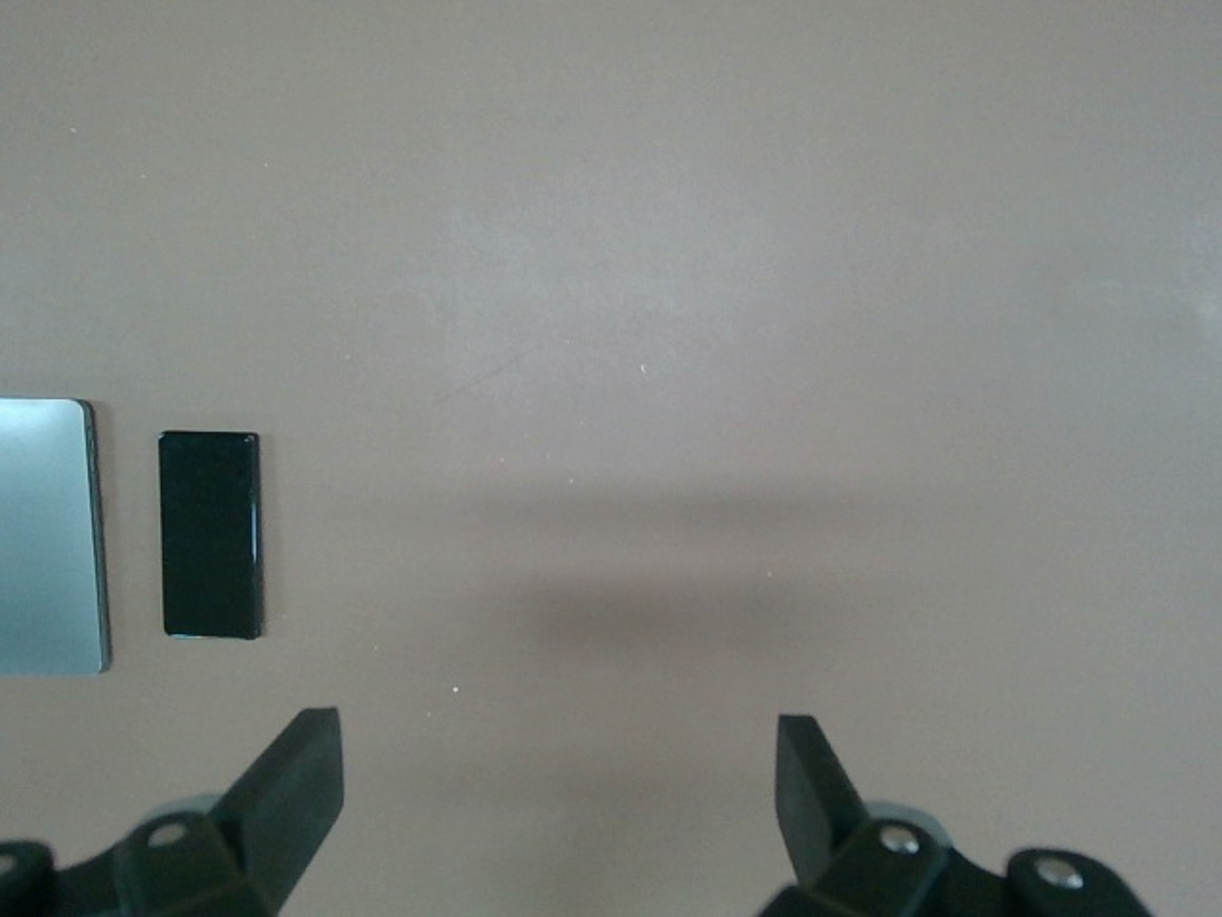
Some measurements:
how long the phone near (210, 469) in real life
A) 10.4cm B) 15.5cm C) 7.0cm
B)
Need depth of the phone near (210, 469) from the camera.
A) 14.5cm B) 28.1cm C) 54.5cm D) 7.5cm
C)
Determine whether the phone near (210, 469) is narrower than 4cm.
A) No B) Yes
A)
